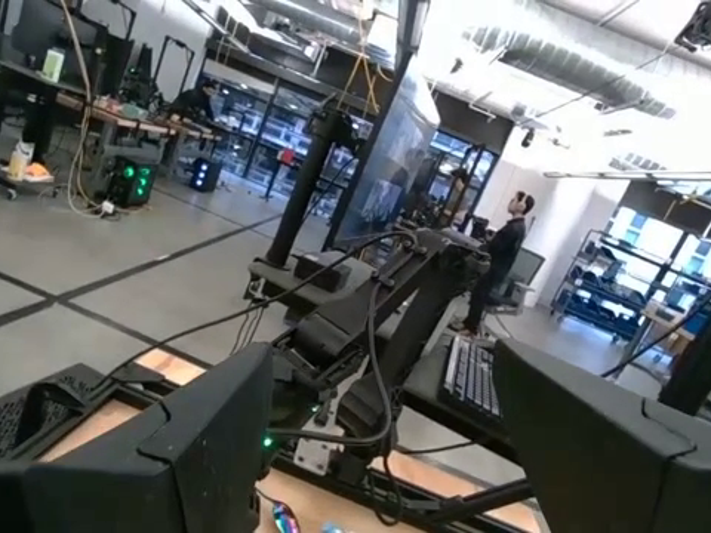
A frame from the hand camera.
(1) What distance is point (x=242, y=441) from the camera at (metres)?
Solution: 0.082
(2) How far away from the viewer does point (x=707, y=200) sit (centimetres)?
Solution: 481.6
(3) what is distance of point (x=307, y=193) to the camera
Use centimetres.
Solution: 113.3
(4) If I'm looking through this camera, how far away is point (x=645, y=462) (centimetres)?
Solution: 6.2
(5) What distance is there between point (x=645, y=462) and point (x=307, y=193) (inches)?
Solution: 43.3
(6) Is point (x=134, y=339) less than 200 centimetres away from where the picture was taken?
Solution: no
